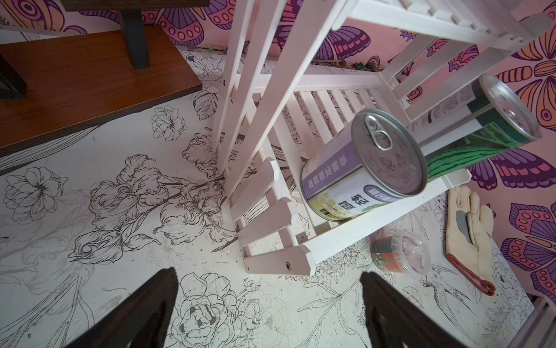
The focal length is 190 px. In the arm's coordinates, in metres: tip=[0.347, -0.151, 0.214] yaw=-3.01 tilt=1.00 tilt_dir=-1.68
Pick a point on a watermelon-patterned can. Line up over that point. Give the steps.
Watermelon-patterned can: at (367, 169)
Where the gripper would land: (217, 281)
Gap right in the image ≈ 0.071 m
Gap up in the image ≈ 0.064 m
Image right, in the arm's axes = (cos(yaw), sin(yaw)) = (cos(-3.01), sin(-3.01)) = (-0.991, -0.131)
Image up, in the arm's axes = (-sin(yaw), cos(yaw)) = (0.131, -0.991)
Move = gap right × image right + gap up × image up = 0.071 × (-0.991, -0.131) + 0.064 × (0.131, -0.991) = (-0.062, -0.073) m
Goal = tip + move = (0.347, -0.151) + (-0.062, -0.073) = (0.285, -0.224) m
Distance to move = √((-0.062)² + (-0.073)²) = 0.096 m
Lined up before the move (within 0.02 m)? 0.096 ≥ 0.02, so no
